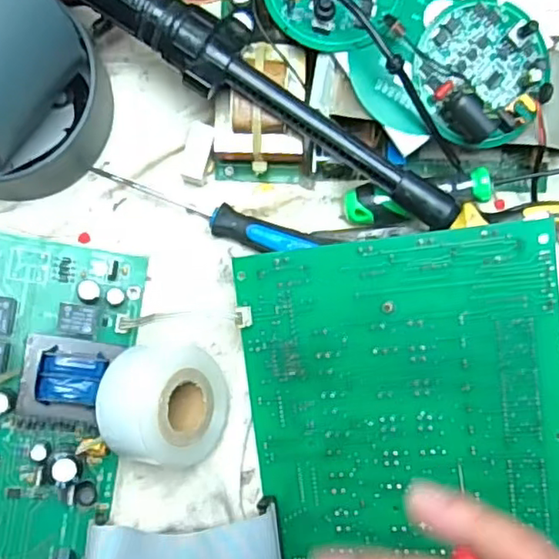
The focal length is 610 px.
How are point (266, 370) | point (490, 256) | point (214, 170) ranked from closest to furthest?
point (490, 256) < point (266, 370) < point (214, 170)

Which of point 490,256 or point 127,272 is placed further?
point 127,272

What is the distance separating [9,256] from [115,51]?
134 mm

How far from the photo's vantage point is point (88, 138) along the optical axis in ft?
1.166

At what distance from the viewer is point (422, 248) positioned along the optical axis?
0.984ft

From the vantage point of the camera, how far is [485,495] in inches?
11.80

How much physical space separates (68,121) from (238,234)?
0.360 feet

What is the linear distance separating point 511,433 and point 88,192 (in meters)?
0.261

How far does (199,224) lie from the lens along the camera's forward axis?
0.356m

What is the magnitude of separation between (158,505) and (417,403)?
0.152 m

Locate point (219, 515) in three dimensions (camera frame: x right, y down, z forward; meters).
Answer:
(-0.033, 0.132, 0.332)

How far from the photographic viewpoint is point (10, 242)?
0.330 meters

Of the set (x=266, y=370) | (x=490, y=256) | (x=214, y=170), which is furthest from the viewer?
(x=214, y=170)

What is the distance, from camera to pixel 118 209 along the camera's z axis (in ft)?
1.170

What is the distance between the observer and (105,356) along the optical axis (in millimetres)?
307

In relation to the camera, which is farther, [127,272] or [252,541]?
[127,272]

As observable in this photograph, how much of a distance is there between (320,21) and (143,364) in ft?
0.623

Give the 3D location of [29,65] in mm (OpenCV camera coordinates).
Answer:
(-117, -99, 298)

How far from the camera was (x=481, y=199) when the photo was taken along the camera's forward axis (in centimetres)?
33.2

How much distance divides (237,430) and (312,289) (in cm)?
8.8

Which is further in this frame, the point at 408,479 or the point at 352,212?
the point at 352,212

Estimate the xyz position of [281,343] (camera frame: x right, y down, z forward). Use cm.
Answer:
(0.1, 3.5, 32.5)

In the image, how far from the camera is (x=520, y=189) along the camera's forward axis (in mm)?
358
